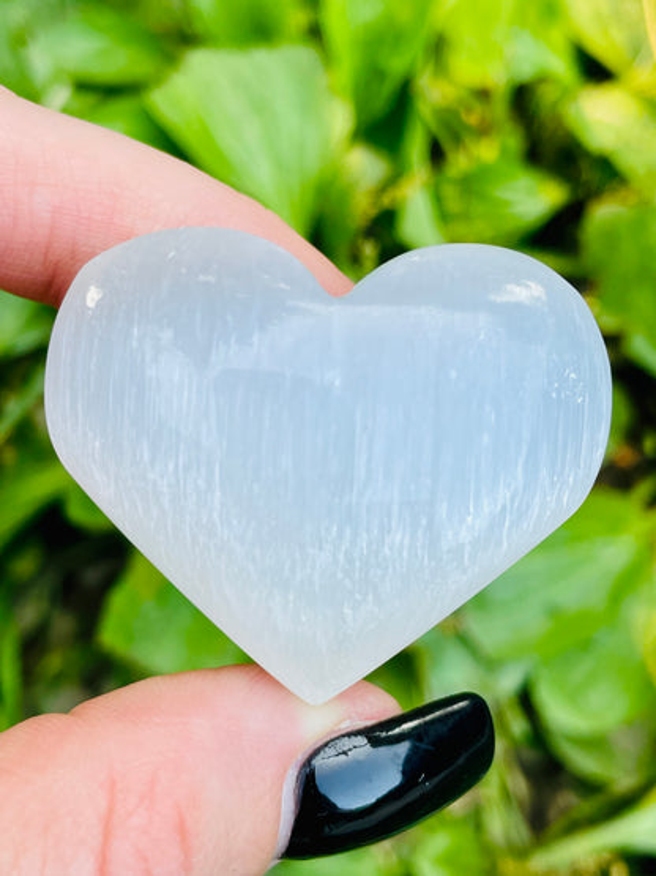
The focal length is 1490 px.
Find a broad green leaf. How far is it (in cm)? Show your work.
Pixel: (257, 123)
Endpoints: (178, 68), (327, 171)
Apparent span = √((327 - 178)² + (171 - 68)²) = 181 px
Real span ≈ 4.5 cm
Distance = focal length · real span / apparent span = 1490 · 4.5 / 181 = 37.0 cm
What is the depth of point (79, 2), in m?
0.398
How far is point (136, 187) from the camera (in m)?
0.349
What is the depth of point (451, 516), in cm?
27.2
